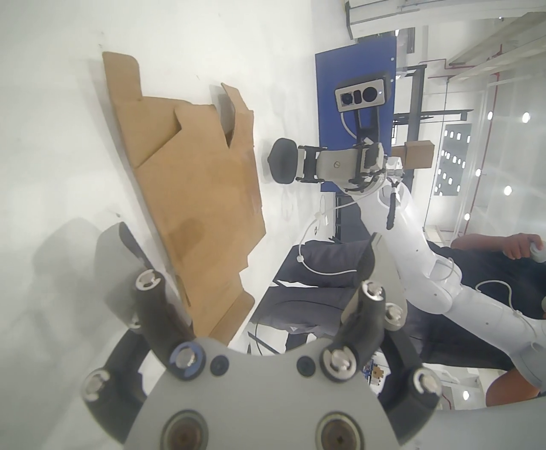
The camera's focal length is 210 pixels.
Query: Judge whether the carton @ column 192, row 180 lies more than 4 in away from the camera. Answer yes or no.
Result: Yes.
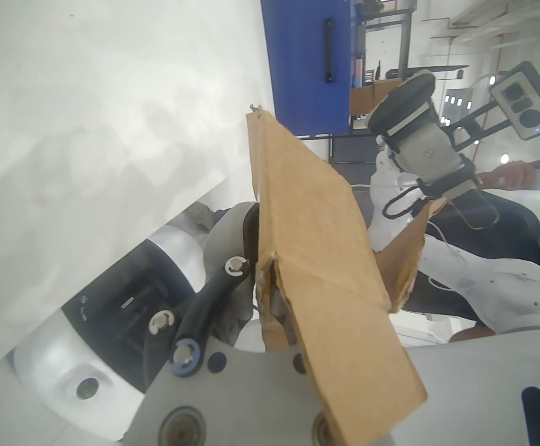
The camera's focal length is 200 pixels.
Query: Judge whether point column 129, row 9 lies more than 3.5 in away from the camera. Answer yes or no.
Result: Yes.
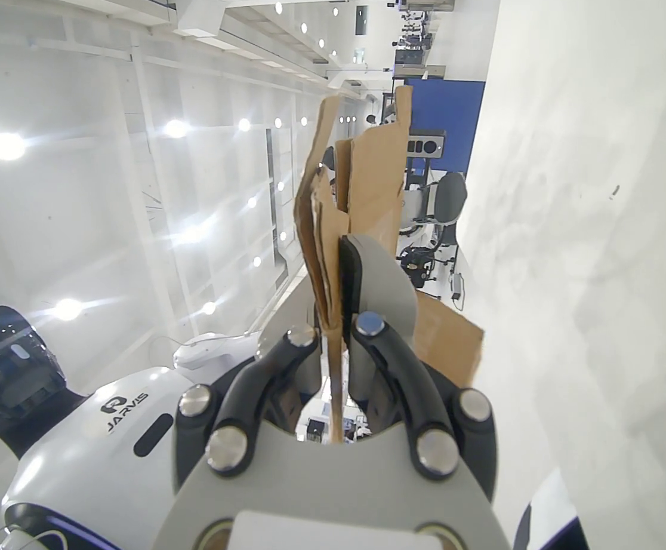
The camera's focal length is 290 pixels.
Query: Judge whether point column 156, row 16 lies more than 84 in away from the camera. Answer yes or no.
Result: Yes.
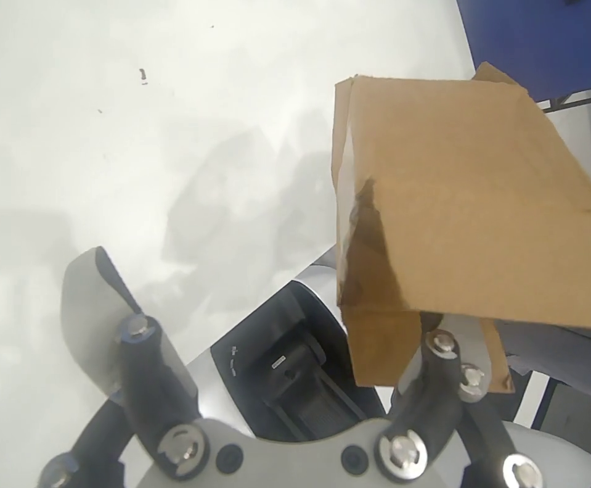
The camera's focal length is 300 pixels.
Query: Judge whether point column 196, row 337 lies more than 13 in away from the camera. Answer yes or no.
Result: No.
